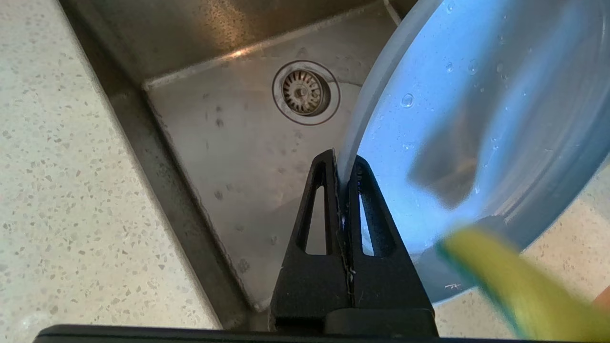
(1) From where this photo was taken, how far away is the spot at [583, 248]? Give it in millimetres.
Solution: around 338 millimetres
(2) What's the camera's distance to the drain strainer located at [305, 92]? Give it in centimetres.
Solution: around 53.8 centimetres
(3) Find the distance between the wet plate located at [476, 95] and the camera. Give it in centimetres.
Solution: around 16.7 centimetres
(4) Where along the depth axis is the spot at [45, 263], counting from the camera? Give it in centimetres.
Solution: around 21.9 centimetres
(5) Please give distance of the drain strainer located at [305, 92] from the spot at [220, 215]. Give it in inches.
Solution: around 9.8 inches
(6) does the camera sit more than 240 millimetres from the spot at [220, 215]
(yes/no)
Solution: yes
